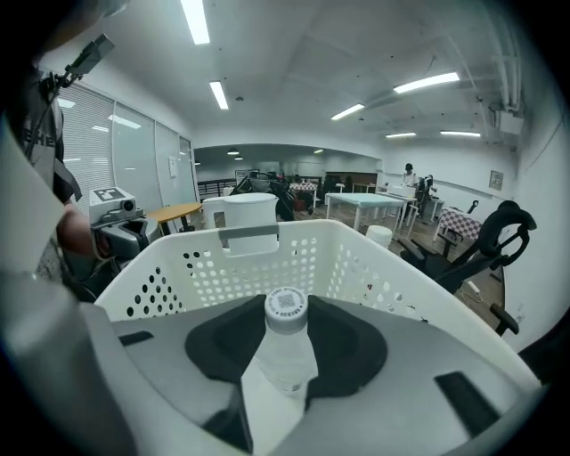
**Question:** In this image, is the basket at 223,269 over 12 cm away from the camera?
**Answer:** Yes.

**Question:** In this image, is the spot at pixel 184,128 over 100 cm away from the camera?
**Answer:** Yes.

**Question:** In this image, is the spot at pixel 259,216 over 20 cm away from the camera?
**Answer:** Yes.

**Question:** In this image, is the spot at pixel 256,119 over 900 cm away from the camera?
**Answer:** No.

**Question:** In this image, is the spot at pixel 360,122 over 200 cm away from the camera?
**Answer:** Yes.

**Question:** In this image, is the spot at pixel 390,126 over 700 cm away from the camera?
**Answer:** No.

